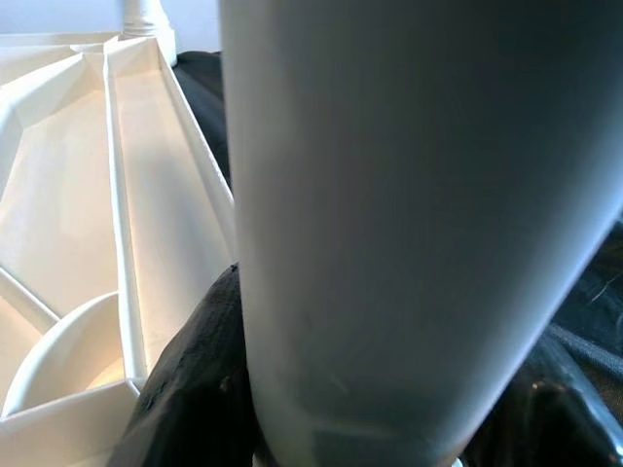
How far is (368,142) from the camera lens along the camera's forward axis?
4.3cm

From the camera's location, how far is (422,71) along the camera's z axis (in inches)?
1.51

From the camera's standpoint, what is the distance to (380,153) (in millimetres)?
43

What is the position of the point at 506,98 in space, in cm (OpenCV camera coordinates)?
(1.9, -1.3, 3.9)

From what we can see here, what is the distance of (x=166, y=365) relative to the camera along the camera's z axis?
0.061 m

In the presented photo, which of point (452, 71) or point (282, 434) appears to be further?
point (282, 434)

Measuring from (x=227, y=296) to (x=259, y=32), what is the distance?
0.043 metres

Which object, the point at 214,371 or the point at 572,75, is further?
the point at 214,371

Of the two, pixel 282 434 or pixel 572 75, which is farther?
pixel 282 434

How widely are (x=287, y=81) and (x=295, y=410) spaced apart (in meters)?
0.045

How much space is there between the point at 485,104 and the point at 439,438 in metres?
0.047

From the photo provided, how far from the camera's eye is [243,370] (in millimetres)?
60

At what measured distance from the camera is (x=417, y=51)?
3.8 centimetres

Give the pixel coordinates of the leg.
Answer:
(409, 213)

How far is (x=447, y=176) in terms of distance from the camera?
4.2cm

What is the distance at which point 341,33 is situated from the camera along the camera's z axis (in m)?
0.040

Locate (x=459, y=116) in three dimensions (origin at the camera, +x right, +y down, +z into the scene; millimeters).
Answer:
(15, -11, 40)
